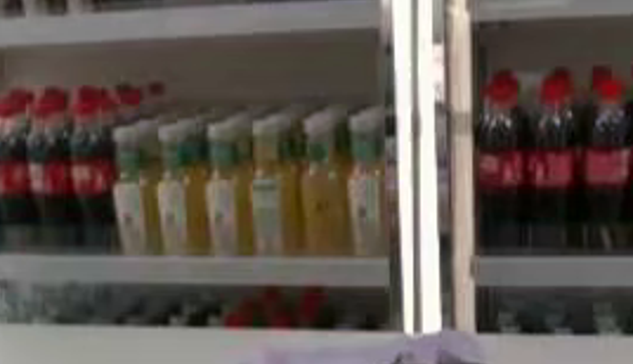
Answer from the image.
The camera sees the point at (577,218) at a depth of 1.042 metres.
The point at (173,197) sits 1.186 metres from the camera.
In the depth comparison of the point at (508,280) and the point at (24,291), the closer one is the point at (508,280).
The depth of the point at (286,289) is 1.313 metres.
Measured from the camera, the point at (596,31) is 1.274 metres away.
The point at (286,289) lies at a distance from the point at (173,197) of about 0.257 metres.
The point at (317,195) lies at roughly 1.133 metres from the camera.
